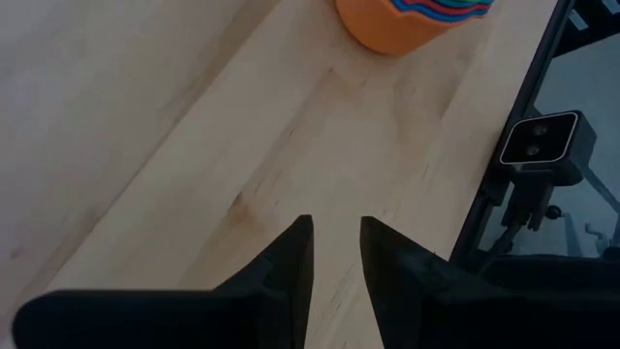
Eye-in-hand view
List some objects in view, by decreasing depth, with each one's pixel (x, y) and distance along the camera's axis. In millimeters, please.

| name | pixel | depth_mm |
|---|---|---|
| black camera | [557, 147] | 208 |
| orange cup | [379, 25] | 183 |

